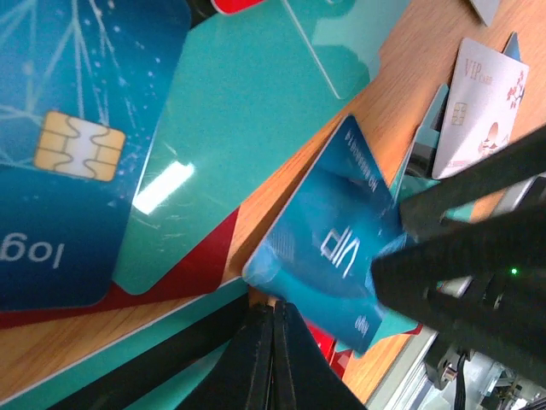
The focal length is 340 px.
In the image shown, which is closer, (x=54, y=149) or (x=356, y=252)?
(x=54, y=149)

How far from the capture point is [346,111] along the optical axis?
9.1 cm

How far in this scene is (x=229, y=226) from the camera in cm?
7.6

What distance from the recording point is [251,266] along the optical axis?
83 mm

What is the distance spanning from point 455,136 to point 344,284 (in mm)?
79

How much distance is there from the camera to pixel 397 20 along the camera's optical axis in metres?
0.089

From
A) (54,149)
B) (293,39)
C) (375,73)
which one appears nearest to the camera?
(54,149)

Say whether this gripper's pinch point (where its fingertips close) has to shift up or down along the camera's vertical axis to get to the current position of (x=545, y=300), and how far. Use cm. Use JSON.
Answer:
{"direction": "down", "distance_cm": 3.6}

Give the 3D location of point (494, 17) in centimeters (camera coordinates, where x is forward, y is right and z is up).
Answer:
(13.2, 8.9, 7.3)

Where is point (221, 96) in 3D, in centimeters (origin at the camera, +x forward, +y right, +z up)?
(6.2, -0.9, 2.0)

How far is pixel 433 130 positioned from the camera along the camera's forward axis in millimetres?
127

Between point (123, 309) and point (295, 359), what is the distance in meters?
0.035

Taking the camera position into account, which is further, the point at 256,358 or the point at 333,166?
the point at 333,166

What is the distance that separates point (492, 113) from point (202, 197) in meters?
0.154

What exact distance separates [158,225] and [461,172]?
0.329 ft

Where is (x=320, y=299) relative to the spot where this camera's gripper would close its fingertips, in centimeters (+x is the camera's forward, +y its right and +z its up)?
(1.0, 1.5, 0.3)

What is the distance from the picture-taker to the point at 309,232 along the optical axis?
93 millimetres

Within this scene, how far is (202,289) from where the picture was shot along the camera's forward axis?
0.253ft

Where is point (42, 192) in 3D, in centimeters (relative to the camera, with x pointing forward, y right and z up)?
(4.8, -3.3, 0.1)

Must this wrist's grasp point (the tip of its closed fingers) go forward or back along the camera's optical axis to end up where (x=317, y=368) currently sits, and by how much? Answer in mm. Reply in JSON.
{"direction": "back", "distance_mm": 36}

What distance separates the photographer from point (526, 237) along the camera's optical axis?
6.5cm

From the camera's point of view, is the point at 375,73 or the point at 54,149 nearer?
the point at 54,149

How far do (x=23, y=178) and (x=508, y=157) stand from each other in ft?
0.405

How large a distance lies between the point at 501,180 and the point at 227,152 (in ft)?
0.300

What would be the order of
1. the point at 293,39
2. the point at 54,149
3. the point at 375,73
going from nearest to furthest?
the point at 54,149 → the point at 293,39 → the point at 375,73

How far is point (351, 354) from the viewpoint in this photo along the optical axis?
0.146 metres

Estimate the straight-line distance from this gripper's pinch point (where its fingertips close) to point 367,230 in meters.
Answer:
0.044
